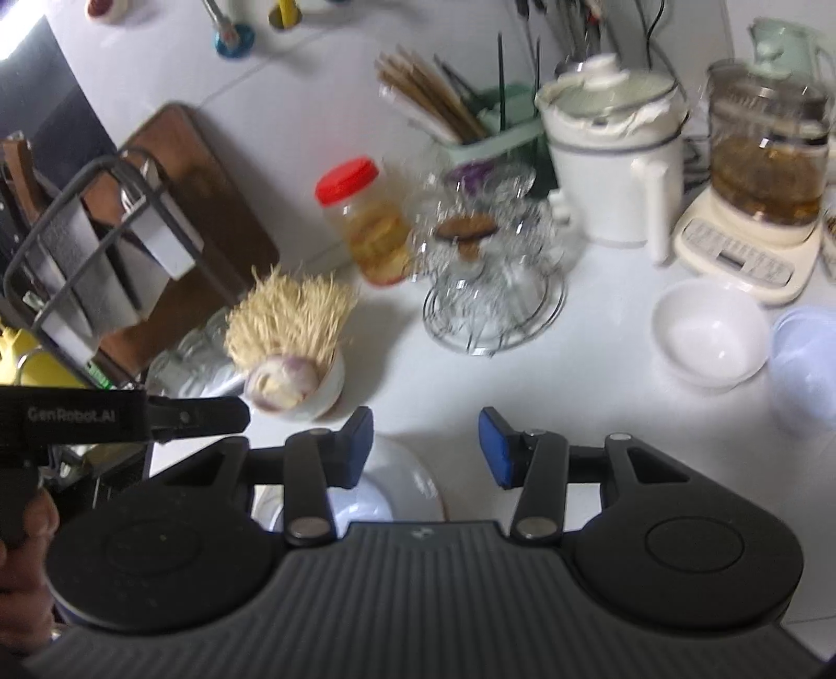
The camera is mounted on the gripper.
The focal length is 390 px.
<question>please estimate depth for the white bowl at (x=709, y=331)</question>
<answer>About 301 millimeters.</answer>
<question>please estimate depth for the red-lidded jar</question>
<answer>About 467 millimeters.</answer>
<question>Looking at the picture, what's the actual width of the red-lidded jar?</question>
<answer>About 88 millimeters.</answer>
